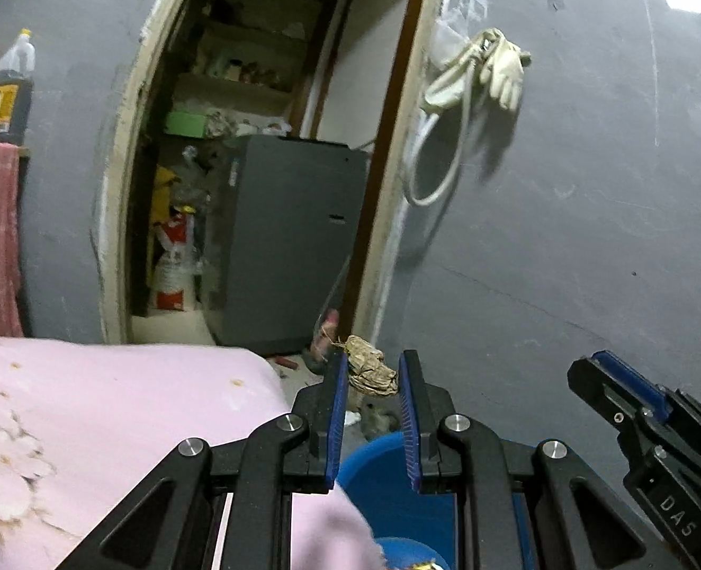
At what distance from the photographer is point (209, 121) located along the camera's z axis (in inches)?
60.42

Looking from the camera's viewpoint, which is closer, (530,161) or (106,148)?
(106,148)

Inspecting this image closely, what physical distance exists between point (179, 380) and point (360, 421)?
82.7cm

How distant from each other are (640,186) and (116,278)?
1113 millimetres

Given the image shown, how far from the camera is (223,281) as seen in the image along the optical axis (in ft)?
3.73

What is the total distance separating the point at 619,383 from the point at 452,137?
2.758 ft

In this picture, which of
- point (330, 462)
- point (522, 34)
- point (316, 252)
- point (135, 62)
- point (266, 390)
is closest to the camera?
point (330, 462)

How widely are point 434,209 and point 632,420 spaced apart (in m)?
0.88

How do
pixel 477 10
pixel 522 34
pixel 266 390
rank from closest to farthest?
pixel 266 390, pixel 522 34, pixel 477 10

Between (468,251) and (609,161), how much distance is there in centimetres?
43.6

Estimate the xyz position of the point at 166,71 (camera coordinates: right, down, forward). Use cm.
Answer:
(-85.2, -95.0, 105.6)

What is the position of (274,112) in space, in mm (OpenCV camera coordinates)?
(-488, -1071, 1786)

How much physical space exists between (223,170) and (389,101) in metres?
0.73

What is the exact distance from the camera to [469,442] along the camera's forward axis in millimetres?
70

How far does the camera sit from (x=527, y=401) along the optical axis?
64.3 cm

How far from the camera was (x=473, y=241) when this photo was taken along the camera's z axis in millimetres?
799

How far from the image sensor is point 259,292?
1.16 m

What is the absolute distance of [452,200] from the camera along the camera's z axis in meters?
0.86

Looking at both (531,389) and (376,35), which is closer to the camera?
(531,389)

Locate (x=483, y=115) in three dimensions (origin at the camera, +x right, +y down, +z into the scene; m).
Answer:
(0.359, -0.465, 0.748)

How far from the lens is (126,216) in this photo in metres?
0.60

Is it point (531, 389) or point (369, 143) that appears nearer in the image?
point (531, 389)

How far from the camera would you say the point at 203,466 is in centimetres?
6.4
